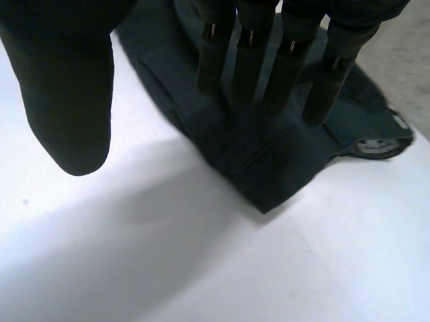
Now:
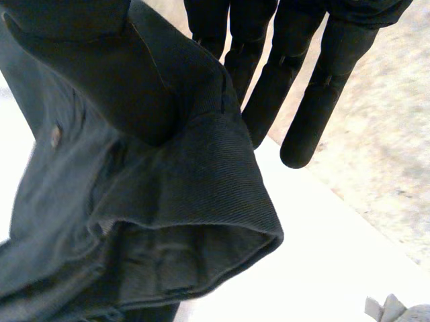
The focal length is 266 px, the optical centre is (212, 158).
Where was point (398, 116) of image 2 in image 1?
out of view
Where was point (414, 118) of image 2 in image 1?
out of view
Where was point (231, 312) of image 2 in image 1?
[334, 212]
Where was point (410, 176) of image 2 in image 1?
out of view
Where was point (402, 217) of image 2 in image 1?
out of view
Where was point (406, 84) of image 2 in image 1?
out of view
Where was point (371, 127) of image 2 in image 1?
out of view
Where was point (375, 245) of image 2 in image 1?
out of view
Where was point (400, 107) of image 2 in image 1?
out of view
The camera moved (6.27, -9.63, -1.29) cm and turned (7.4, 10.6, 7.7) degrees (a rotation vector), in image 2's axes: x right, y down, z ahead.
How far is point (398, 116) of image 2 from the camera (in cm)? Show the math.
In image 1: out of view, so can't triangulate
Estimated depth ≈ 56.7 cm
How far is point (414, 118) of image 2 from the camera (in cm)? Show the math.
In image 1: out of view, so can't triangulate
Estimated depth ≈ 55.1 cm
